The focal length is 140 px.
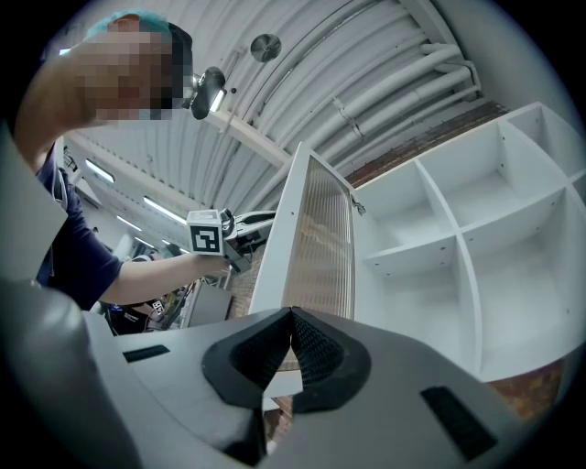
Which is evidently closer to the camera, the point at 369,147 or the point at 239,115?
the point at 369,147

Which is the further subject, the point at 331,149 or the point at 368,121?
the point at 331,149

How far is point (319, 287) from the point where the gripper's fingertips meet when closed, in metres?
0.152

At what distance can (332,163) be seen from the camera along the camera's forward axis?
1.076m

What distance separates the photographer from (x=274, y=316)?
95 mm

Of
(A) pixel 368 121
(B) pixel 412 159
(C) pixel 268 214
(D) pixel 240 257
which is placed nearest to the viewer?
(D) pixel 240 257

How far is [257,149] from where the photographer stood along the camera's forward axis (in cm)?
122.6

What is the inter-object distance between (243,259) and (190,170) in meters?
2.369

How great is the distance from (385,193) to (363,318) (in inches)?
19.50

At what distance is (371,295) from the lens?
0.379 metres

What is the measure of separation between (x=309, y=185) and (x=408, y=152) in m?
0.954

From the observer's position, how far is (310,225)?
27.1cm

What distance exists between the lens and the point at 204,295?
1.696 metres

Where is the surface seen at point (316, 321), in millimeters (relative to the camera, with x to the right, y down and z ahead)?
(15, 59, 86)

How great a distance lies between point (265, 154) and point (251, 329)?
1504 mm

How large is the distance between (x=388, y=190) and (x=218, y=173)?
6.876ft

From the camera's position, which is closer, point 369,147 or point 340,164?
point 369,147

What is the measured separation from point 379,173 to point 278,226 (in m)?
1.010

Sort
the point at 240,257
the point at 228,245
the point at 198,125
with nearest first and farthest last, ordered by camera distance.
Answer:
the point at 228,245
the point at 240,257
the point at 198,125

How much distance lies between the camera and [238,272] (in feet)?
1.012

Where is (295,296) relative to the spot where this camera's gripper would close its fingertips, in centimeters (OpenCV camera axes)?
(0.9, 3.8, 9.4)

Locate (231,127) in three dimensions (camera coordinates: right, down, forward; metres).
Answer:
(-0.589, -1.022, 1.035)

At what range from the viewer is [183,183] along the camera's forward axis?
6.620 feet

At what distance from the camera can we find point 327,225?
340mm

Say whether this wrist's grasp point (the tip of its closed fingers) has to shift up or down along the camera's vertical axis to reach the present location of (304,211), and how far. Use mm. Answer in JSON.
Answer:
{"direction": "up", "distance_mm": 105}

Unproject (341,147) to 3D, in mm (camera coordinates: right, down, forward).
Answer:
(358, -670, 898)

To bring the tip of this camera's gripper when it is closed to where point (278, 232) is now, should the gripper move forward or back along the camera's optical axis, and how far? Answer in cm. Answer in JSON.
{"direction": "forward", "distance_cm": 11.0}
